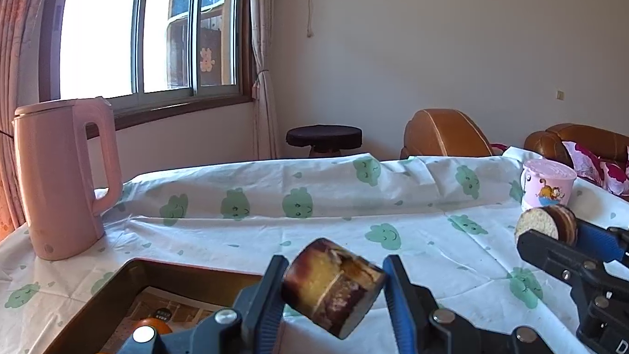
1. Width of the brown-and-yellow fruit chunk please. Round it. Tell me briefly.
In reality, the brown-and-yellow fruit chunk is 3 centimeters wide.
2. Is it the cloth-covered bench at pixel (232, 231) or the brown-and-yellow fruit chunk that's closer to the camera? Answer in a sentence.
Comparing the cloth-covered bench with the brown-and-yellow fruit chunk, the nearer to the camera is the brown-and-yellow fruit chunk.
3. Work out how far the cup is from the camera's viewpoint. Round it. Answer in a sentence.
From where the picture was taken, the cup is about 35 centimeters away.
